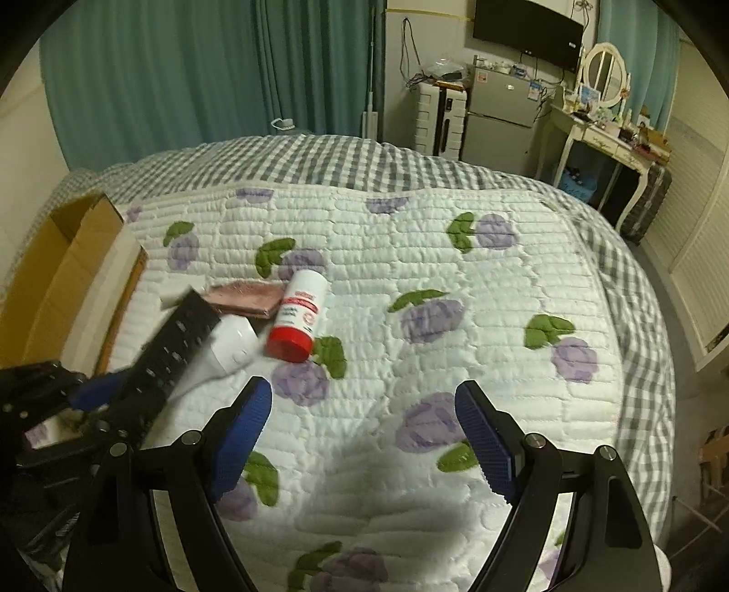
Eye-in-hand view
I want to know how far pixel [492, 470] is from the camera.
2.9 in.
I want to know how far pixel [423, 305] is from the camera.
8.8 in.
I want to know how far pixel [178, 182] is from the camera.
12.7 in.
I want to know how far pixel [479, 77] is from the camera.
40.7 in.
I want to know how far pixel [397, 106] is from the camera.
62.7 in.
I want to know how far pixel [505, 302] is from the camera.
7.9 in.
